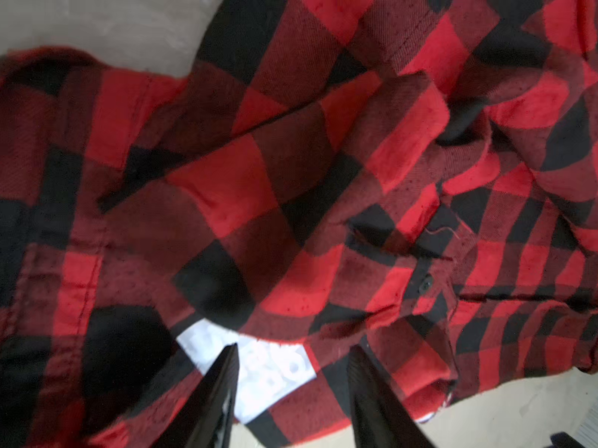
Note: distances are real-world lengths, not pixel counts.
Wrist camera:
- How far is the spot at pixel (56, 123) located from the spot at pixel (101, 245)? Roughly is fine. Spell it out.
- two inches
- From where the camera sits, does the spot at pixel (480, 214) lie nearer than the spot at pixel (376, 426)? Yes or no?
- no
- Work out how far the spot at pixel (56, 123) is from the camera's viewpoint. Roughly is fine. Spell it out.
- four inches
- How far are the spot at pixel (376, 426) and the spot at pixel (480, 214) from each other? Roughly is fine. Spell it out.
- eight inches
